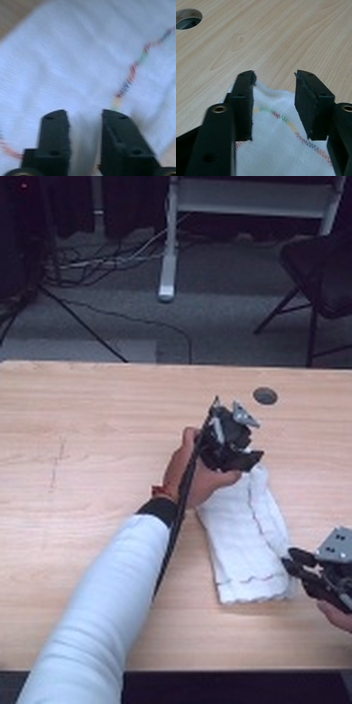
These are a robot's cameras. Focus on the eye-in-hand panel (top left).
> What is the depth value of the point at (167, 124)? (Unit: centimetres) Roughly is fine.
19 cm
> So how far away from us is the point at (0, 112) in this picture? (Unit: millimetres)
167 mm
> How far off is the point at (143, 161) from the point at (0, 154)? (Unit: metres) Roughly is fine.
0.11 m
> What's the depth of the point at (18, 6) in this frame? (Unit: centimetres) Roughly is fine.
24 cm
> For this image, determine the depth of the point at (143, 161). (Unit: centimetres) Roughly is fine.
7 cm
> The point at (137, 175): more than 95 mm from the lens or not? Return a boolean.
False
